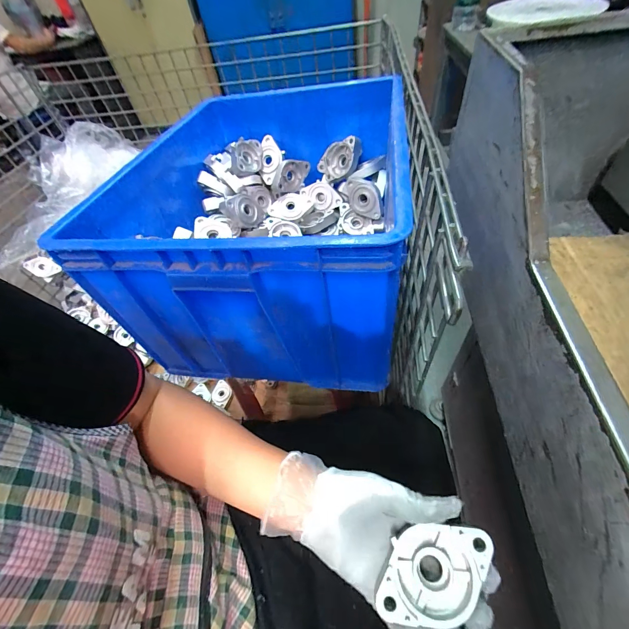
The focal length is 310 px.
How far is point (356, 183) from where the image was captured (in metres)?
0.66

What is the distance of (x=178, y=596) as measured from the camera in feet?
0.89

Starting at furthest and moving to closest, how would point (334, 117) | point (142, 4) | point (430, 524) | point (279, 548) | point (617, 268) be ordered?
point (142, 4) → point (334, 117) → point (279, 548) → point (617, 268) → point (430, 524)

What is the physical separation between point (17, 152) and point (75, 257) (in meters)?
1.05

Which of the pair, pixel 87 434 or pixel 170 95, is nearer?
pixel 87 434

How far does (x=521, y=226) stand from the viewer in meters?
0.30

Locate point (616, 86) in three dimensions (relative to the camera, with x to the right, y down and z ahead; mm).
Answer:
(436, -329, 450)

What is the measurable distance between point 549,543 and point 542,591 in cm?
36.2

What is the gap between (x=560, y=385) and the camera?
0.24m

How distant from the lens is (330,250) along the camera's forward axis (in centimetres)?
28.7

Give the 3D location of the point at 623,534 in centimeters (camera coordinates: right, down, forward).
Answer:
(17.9, 12.7, 18.0)

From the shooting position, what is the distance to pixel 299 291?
35.4 centimetres

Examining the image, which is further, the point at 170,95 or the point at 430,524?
the point at 170,95

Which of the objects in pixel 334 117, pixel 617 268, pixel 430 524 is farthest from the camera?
pixel 334 117

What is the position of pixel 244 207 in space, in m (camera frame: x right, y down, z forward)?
(-0.137, -0.210, 0.612)

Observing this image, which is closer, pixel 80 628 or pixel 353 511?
pixel 80 628

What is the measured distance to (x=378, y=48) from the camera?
912 millimetres

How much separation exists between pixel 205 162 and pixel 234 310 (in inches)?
14.77

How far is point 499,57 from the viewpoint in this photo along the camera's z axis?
348 mm

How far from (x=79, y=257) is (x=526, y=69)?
19.78 inches

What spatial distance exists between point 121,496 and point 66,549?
0.06 metres

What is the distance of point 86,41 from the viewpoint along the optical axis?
1.95 meters

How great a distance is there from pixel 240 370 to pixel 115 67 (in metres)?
1.04
